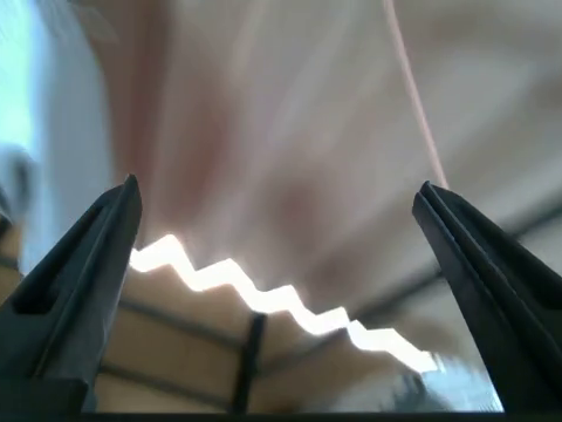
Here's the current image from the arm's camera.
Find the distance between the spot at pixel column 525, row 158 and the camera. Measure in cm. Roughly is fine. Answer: Roughly 66 cm
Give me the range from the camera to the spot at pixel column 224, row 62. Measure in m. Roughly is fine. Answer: Roughly 0.53 m
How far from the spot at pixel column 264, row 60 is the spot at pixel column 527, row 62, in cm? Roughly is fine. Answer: Roughly 34 cm
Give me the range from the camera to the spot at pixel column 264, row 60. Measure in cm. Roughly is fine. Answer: Roughly 53 cm
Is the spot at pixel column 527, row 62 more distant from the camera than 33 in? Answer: No
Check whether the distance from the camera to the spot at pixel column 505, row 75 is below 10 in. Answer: No
